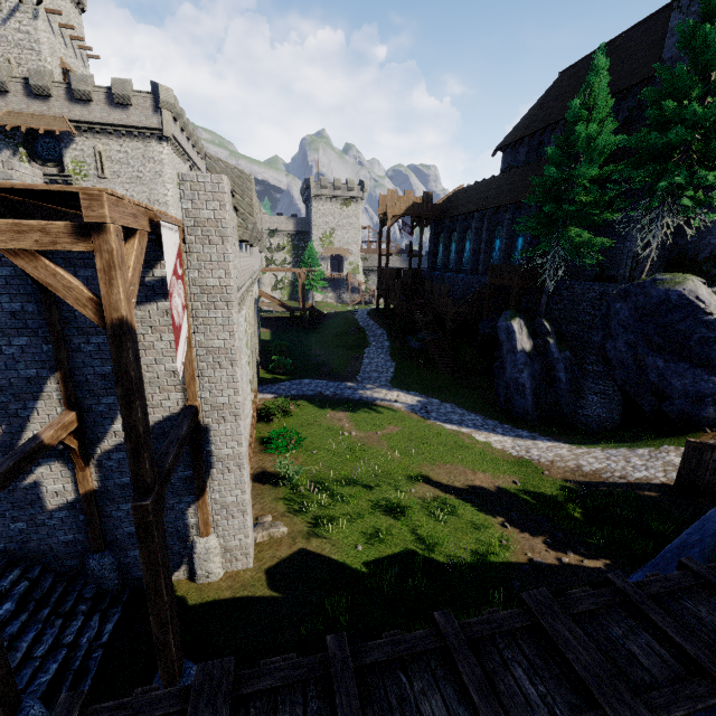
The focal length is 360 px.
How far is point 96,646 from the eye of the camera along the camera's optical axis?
8.55 metres

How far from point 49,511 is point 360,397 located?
1782 cm

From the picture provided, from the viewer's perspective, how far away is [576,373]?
21.2 metres

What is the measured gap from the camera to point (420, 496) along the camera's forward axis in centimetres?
1433

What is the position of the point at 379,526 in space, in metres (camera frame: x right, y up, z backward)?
(0.77, -5.94, -12.63)

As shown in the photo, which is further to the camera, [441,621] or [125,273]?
[125,273]

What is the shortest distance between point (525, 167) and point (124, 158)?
3547 centimetres

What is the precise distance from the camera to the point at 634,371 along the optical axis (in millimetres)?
17859

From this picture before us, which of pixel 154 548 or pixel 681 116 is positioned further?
pixel 681 116

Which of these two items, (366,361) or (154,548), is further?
(366,361)

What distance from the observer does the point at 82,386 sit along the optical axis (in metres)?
8.44

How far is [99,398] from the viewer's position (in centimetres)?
859

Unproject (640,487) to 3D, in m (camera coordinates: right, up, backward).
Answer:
(11.14, -5.10, -14.12)

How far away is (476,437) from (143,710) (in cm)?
1885

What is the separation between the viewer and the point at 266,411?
2080 centimetres

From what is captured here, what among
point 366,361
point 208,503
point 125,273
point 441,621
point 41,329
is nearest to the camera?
point 441,621

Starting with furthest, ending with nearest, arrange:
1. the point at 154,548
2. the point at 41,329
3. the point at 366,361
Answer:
the point at 366,361, the point at 41,329, the point at 154,548

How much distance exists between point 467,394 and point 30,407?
929 inches

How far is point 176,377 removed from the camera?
8.88m

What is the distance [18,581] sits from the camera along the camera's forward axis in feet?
29.0

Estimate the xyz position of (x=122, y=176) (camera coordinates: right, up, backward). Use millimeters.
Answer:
(-21811, 16837, -33156)

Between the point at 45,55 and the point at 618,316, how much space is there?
5254 cm

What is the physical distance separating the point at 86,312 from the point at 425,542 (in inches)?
453
